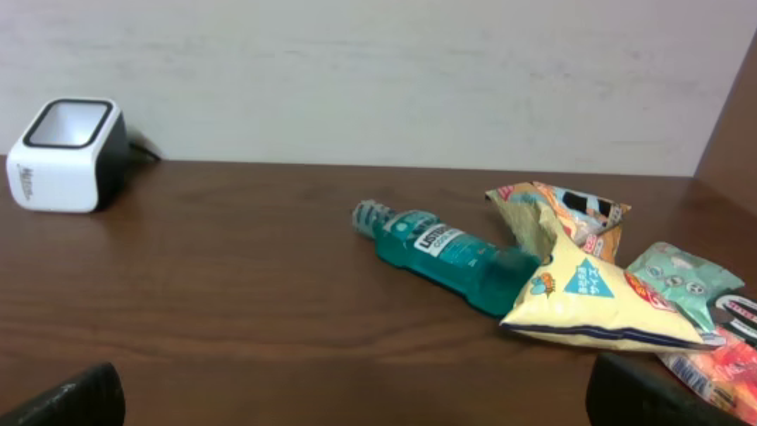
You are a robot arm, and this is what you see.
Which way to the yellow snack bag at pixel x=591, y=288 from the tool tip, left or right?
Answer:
The yellow snack bag at pixel x=591, y=288? right.
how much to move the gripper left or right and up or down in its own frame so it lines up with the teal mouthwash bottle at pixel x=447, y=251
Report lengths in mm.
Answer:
The in-plane displacement from the gripper axis to the teal mouthwash bottle at pixel x=447, y=251 amounts to 85 millimetres to the right and 104 millimetres down.
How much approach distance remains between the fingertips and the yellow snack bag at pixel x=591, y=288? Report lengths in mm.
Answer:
That'd be 201 millimetres.
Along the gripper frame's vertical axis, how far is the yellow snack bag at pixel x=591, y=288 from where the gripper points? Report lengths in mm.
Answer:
In the tool frame, the vertical correction needed to align with the yellow snack bag at pixel x=591, y=288 is 94 millimetres down.
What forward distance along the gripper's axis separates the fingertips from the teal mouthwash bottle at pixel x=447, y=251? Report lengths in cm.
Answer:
27.8 centimetres in the pointing direction.
